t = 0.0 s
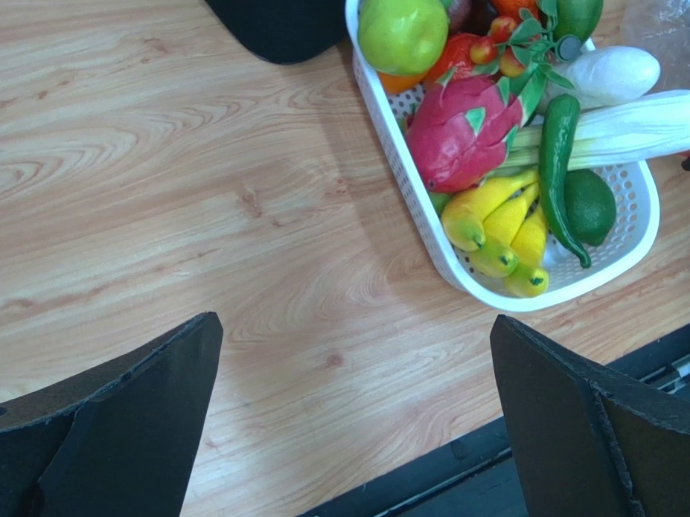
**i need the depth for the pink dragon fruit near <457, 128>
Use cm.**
About 40.1 centimeters.

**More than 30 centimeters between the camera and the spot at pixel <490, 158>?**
Yep.

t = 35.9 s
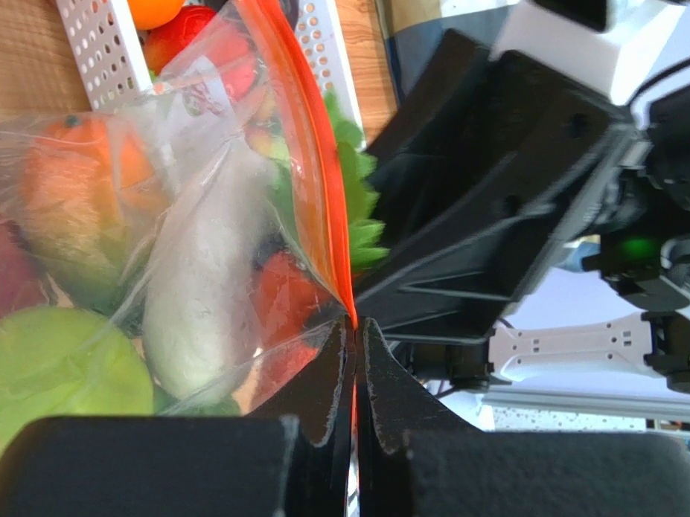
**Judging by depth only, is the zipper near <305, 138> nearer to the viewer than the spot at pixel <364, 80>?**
Yep.

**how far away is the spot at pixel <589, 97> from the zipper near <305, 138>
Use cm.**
About 9.7 centimeters.

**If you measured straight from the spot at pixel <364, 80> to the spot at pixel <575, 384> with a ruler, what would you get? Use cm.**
About 69.4 centimeters.

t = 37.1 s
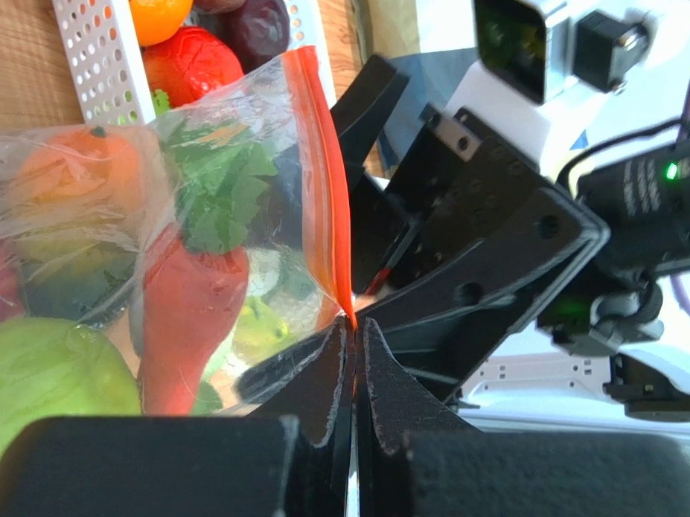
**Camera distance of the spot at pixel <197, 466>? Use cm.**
About 3.2 centimeters.

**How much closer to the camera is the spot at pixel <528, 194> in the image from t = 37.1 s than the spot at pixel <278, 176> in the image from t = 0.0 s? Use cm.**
30.5 centimeters.

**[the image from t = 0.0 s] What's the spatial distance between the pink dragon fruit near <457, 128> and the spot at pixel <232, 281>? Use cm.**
About 24.1 centimeters.

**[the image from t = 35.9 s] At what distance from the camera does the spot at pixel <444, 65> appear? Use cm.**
About 18.9 centimeters.

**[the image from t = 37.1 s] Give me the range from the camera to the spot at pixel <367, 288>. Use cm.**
About 23.0 centimeters.

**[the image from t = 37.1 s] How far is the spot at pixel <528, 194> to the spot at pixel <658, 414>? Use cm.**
About 42.8 centimeters.

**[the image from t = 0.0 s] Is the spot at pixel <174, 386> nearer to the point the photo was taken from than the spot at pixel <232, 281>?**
Yep.

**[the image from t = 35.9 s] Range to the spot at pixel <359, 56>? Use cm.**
About 66.6 centimeters.

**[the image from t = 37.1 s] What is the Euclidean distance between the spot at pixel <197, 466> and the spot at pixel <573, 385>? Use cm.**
About 57.1 centimeters.

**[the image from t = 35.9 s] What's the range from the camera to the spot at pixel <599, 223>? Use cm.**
About 22.7 centimeters.

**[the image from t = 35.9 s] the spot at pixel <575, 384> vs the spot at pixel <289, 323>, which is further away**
The spot at pixel <575, 384>.

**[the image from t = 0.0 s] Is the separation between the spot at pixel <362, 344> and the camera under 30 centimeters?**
Nope.

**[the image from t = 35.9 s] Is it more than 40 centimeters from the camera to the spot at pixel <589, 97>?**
Nope.

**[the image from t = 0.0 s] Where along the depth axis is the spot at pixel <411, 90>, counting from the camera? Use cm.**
About 52.0 centimeters.

